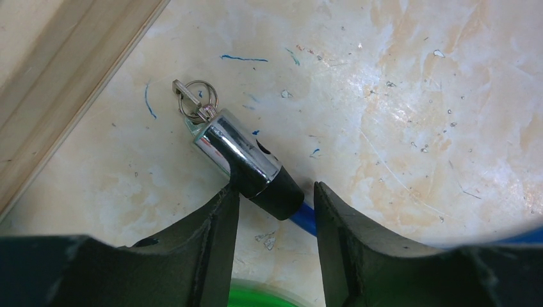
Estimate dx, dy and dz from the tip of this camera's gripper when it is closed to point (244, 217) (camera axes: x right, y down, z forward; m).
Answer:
(-0.018, 0.017, 0.008)

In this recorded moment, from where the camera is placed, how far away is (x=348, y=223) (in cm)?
9.0

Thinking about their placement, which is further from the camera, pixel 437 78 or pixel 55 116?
pixel 437 78

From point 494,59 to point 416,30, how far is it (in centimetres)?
4.6

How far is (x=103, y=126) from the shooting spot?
14.7 centimetres

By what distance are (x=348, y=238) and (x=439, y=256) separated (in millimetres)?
40

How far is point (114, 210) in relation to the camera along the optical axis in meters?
0.154

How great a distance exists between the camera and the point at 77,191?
0.498ft

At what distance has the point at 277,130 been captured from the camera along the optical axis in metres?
0.150

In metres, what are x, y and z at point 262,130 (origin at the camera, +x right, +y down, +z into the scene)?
(-0.007, -0.013, 0.150)

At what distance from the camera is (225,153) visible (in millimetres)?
131

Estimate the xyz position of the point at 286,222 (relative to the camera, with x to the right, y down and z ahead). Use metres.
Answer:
(0.006, 0.040, 0.158)

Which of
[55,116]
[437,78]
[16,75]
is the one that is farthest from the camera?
[437,78]

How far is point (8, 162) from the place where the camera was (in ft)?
0.401

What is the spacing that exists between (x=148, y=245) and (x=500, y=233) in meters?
0.192

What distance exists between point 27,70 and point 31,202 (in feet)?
0.302

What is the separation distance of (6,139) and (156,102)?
0.062 m

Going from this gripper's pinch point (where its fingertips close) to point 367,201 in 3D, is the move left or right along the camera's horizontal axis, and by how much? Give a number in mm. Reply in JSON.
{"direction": "right", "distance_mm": 52}

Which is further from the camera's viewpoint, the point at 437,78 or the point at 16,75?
the point at 437,78

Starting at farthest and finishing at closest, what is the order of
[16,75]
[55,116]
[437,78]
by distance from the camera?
[437,78] > [55,116] > [16,75]

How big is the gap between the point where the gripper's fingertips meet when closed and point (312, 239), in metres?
0.039

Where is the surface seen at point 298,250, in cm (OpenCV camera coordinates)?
(1.3, 5.6, 16.1)

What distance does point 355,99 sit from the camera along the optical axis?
0.149 meters

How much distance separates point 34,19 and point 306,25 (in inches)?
4.38

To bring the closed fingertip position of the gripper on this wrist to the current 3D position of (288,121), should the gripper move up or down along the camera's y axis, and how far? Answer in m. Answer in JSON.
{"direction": "up", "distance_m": 0.037}

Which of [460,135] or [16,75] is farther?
[460,135]

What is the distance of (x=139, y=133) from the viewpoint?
0.148 meters
